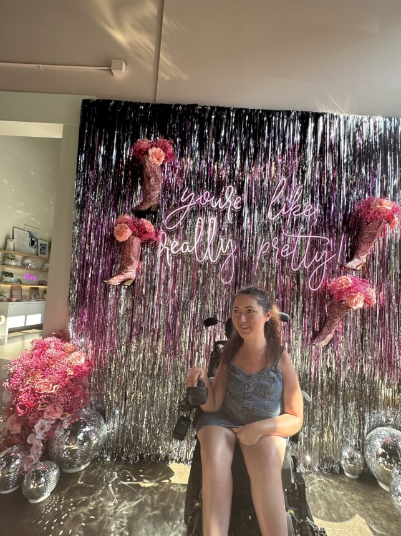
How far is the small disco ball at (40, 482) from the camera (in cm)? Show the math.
Opposite edges: (54, 462), (28, 501)
Physical span ≈ 31.2 cm
Apparent span = √((54 - 28)² + (501 - 462)²) = 47 px
Focal length ≈ 300 px
Depth = focal length × physical span / apparent span = 300 × 31.2 / 47 = 199.1 cm
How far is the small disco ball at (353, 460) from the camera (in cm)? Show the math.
Opposite edges: (352, 446), (352, 479)
Physical span ≈ 25.8 cm
Apparent span = 479 - 446 = 33 px
Depth = focal length × physical span / apparent span = 300 × 25.8 / 33 = 234.5 cm
